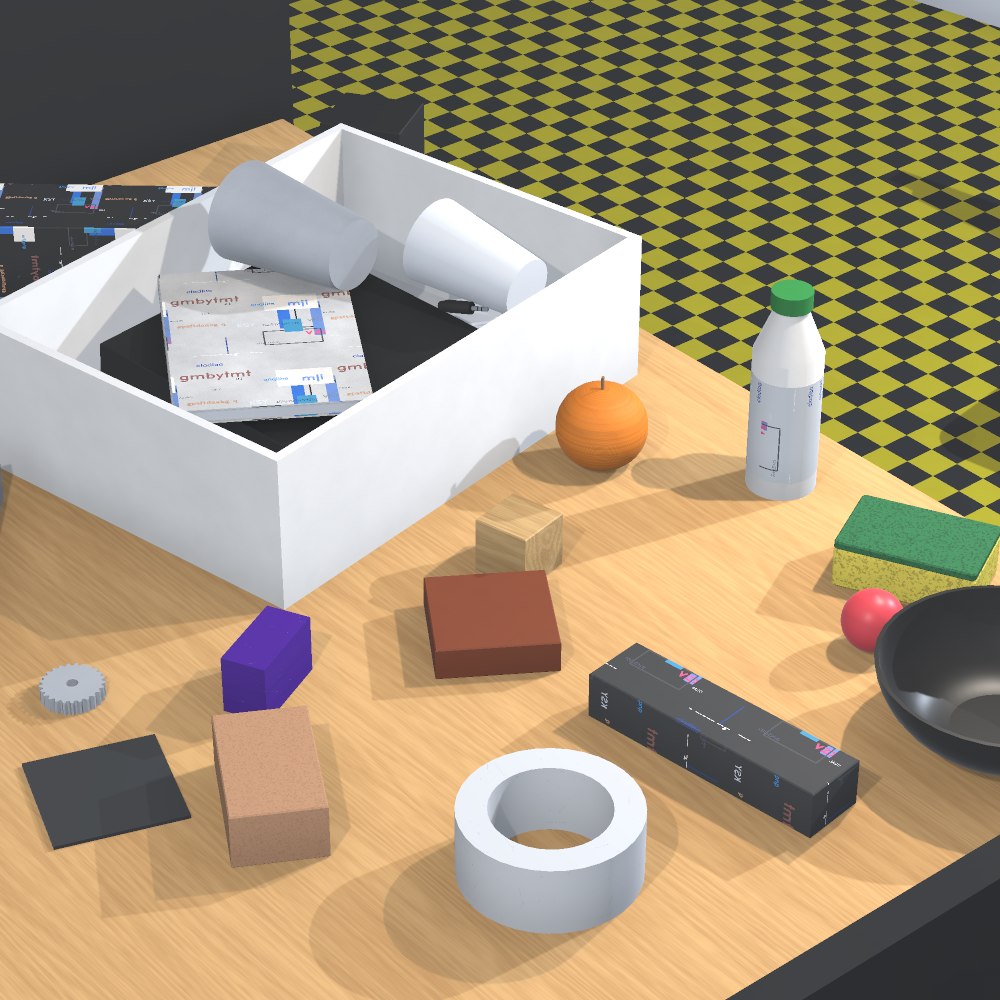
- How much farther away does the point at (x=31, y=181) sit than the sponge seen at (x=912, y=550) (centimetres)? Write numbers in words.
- Forty-eight centimetres
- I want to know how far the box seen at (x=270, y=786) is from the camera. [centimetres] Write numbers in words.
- One hundred seventy-eight centimetres
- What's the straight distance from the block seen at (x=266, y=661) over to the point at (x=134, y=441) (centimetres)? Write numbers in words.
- Twenty-three centimetres
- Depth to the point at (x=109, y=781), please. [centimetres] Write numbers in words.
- One hundred eighty-four centimetres
